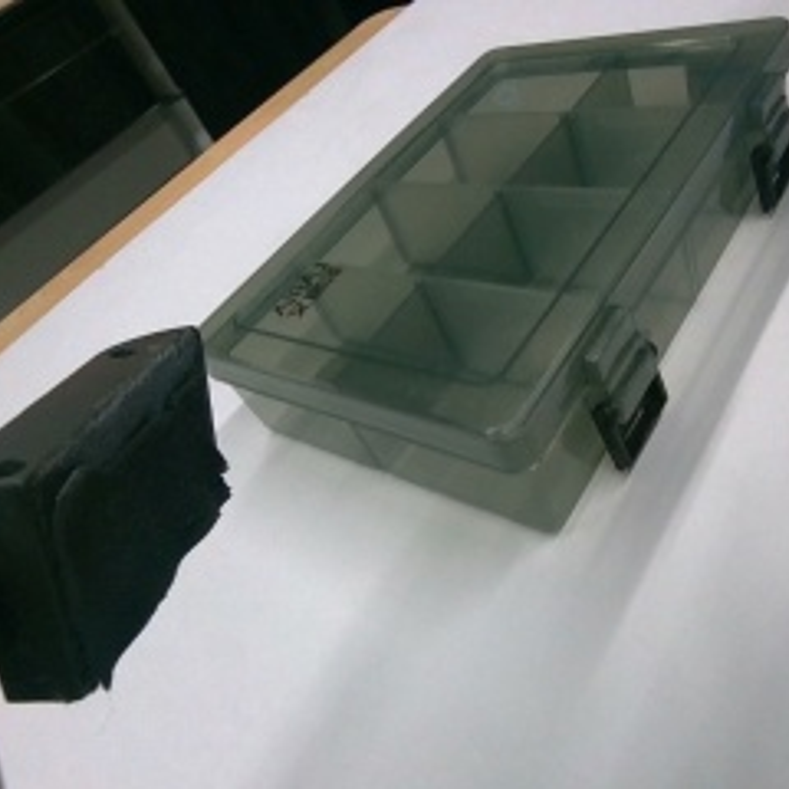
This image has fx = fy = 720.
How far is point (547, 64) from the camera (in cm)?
30.5
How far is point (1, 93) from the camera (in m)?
1.649
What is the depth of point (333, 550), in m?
0.214
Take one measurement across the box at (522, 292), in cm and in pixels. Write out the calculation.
Real span ≈ 20.3 cm
Edges: (351, 456), (788, 38)
Span in pixels = √((788 - 351)² + (456 - 38)²) = 605 px
